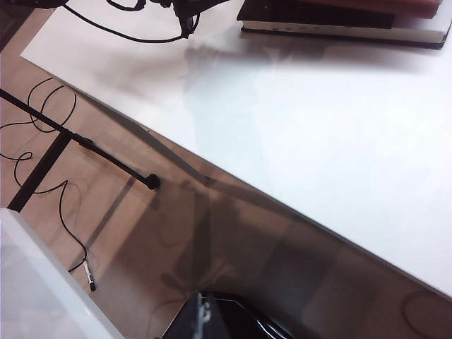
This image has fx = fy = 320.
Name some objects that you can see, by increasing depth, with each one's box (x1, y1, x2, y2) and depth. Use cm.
1. black and white book: [237, 0, 452, 48], 40.0 cm
2. black metal stand: [0, 88, 160, 212], 117.8 cm

